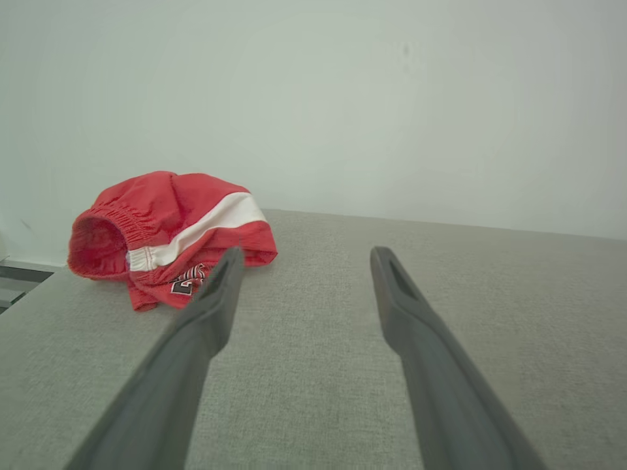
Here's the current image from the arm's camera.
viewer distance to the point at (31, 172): 692 mm
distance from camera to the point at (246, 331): 260 mm
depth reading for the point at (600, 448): 188 mm
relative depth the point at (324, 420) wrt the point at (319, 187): -460 mm
